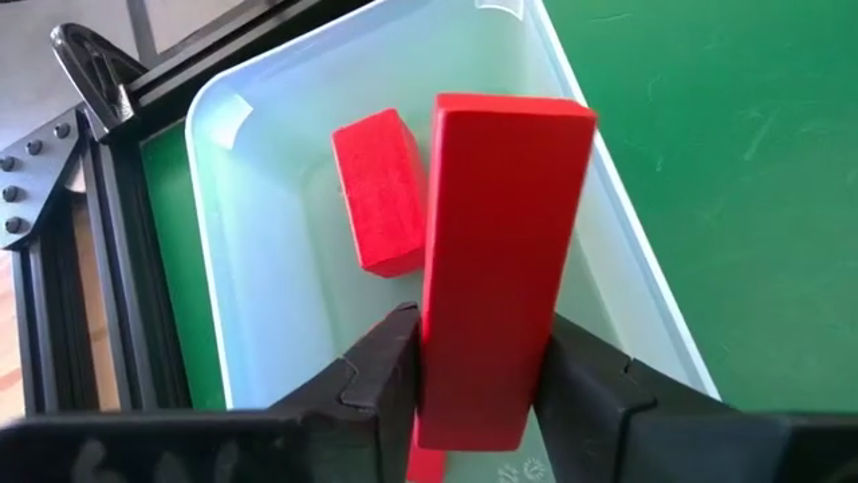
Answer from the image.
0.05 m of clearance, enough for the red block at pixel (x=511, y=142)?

yes

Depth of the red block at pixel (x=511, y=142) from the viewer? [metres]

roughly 0.068 m

